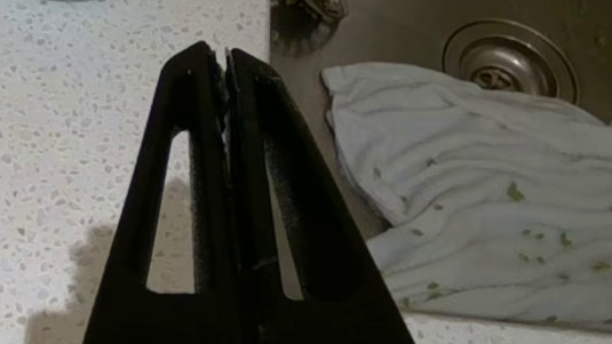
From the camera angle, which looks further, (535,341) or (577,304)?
(577,304)

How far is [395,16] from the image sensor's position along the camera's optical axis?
0.623 m

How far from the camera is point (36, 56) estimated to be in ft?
1.015

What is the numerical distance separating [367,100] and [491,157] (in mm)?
95

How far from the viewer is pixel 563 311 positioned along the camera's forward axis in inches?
21.18

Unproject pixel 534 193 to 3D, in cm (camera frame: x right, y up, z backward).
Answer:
(15.6, -1.3, -57.2)

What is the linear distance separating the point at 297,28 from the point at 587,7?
25.6 cm

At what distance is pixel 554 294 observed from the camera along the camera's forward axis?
539 mm

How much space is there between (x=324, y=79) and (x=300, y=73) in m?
0.020

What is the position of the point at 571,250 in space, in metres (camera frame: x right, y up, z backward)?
(0.177, -0.052, -0.564)

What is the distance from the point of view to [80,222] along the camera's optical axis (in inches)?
11.08

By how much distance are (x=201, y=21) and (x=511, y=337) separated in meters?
0.183

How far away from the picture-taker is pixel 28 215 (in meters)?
0.278

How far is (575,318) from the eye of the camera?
540mm

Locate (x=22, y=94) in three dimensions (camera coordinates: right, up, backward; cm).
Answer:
(-12.2, 3.3, -30.0)

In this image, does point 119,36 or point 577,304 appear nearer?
point 119,36

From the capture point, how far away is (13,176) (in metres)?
0.283

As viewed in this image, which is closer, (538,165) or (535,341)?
(535,341)

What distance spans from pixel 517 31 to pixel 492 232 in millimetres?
197

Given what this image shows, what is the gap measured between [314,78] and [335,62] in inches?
0.97

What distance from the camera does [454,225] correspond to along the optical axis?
52.8cm
